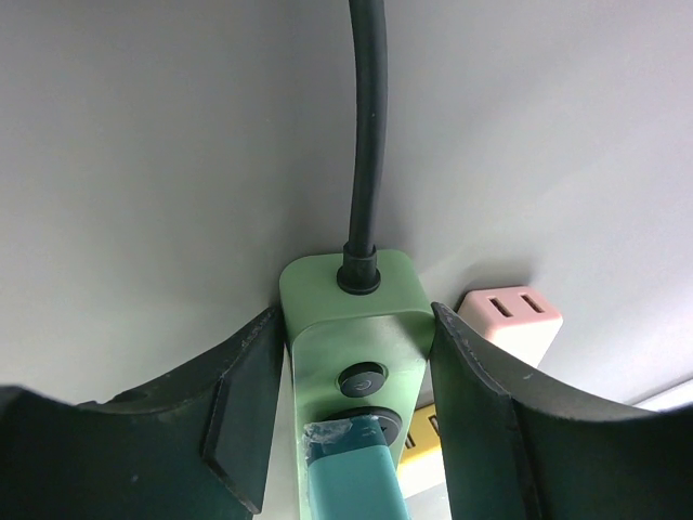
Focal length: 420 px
### Pixel (42,192) or pixel (135,286), which one's closer? Reply in plain English.
Between pixel (135,286) and pixel (42,192), the lens is nearest to pixel (42,192).

### How far apart are pixel (42,192) and pixel (504,310) in real space, point to point? Reply in plain English.
The 3D distance between pixel (42,192) and pixel (504,310) comes to 163 mm.

### Distance from pixel (286,132) to pixel (22,341)? Reply in plain English.
The 3D distance between pixel (22,341) and pixel (286,132) comes to 96 mm.

